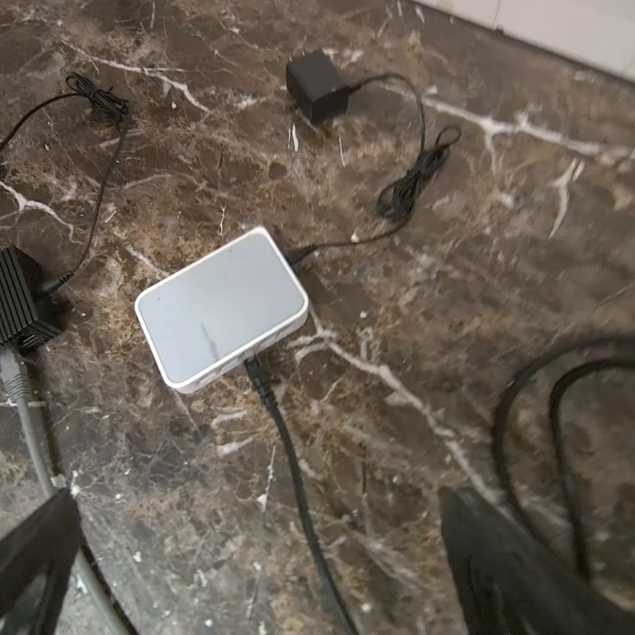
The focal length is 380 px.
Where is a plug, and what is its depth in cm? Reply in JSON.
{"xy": [321, 93], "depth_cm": 30.3}
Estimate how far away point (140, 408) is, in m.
0.251
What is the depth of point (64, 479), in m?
0.238
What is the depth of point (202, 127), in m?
0.335
